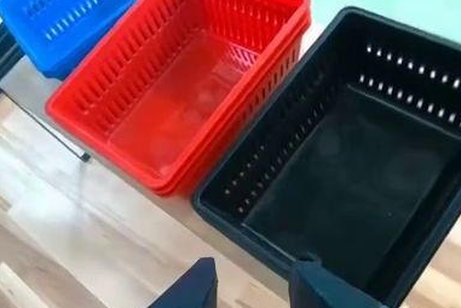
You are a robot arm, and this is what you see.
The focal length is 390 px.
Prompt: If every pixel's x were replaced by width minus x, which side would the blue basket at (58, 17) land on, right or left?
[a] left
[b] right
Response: b

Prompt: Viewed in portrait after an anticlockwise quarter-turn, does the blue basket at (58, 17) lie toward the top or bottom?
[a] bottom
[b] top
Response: a

